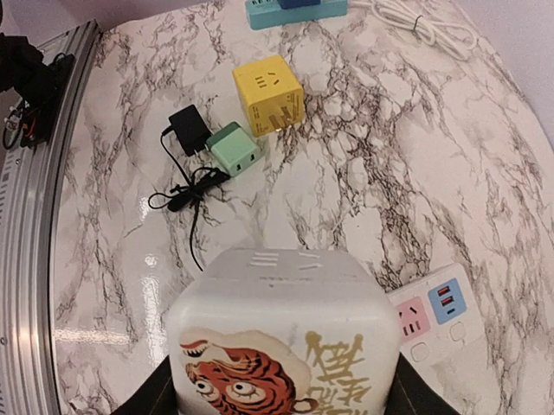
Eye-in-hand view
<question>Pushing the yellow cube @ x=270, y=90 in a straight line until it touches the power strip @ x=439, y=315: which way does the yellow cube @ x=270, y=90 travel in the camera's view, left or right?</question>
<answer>right</answer>
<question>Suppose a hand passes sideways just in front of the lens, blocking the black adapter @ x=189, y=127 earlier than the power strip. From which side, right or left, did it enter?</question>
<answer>left</answer>
